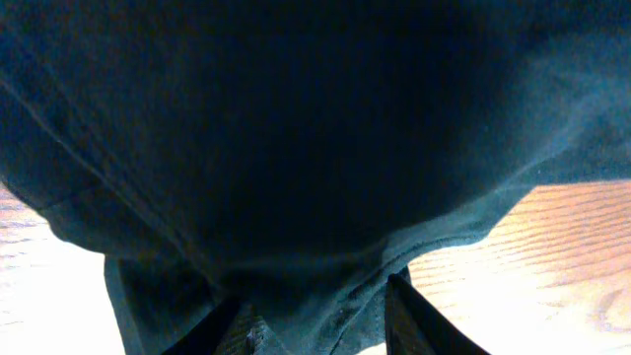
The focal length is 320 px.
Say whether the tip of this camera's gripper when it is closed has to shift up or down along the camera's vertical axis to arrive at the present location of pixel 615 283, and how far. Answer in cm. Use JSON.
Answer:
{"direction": "down", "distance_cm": 4.9}

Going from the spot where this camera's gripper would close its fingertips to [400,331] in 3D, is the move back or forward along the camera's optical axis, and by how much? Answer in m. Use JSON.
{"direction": "back", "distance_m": 0.018}

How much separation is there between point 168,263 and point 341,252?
6.1 cm

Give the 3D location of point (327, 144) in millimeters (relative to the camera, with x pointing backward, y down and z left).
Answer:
(-115, -12, -3)

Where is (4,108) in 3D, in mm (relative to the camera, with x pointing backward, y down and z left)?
(-88, -19, 87)

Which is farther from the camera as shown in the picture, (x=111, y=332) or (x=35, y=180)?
(x=111, y=332)

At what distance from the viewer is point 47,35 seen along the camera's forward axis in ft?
0.279

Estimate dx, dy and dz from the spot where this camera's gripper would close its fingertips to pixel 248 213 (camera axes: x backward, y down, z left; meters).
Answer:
(-0.014, -0.021, 0.023)

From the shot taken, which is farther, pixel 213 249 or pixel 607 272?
pixel 607 272

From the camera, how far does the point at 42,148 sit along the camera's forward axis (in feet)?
0.302

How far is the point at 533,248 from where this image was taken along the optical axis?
0.653 feet

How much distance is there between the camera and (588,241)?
0.725 ft

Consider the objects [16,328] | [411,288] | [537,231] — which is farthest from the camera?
[537,231]

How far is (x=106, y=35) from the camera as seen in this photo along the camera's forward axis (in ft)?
0.290

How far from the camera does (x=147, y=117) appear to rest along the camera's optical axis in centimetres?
9.6

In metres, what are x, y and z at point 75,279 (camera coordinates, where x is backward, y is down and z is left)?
(-0.106, 0.034, 0.081)

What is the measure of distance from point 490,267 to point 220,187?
0.537ft

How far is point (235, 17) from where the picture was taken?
9.7cm

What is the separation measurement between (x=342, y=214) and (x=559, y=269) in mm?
187

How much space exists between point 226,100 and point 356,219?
6.3 centimetres

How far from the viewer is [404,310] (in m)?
0.072

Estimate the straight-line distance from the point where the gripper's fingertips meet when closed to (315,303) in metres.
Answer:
0.025

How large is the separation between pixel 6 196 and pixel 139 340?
0.203 ft

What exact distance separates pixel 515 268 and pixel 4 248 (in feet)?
0.791

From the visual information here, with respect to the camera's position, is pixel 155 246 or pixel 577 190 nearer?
pixel 155 246

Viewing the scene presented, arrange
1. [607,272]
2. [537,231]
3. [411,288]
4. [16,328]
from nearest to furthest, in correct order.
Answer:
[411,288], [16,328], [537,231], [607,272]

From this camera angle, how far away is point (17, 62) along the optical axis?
0.279 feet
